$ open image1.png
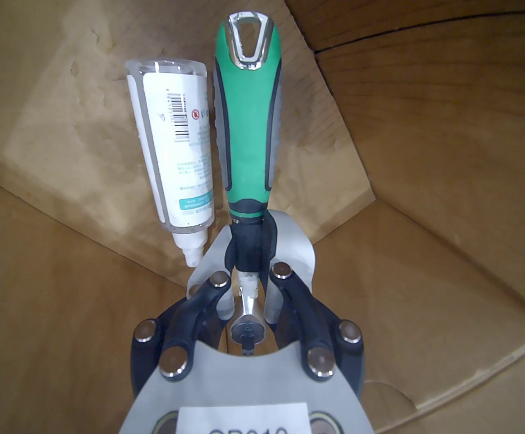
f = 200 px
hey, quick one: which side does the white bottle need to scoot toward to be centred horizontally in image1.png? right
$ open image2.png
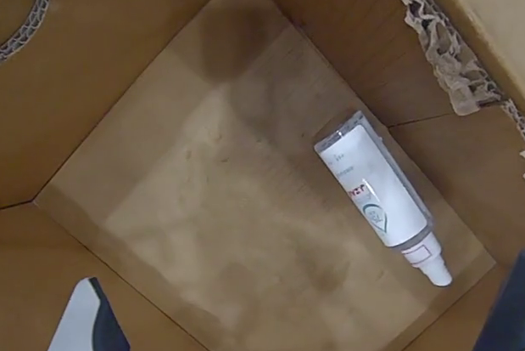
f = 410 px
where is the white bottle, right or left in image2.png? right
